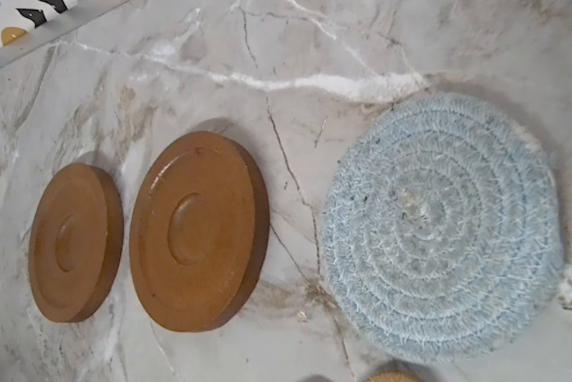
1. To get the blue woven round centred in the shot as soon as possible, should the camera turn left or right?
right
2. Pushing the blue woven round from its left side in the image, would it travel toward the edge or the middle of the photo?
the edge
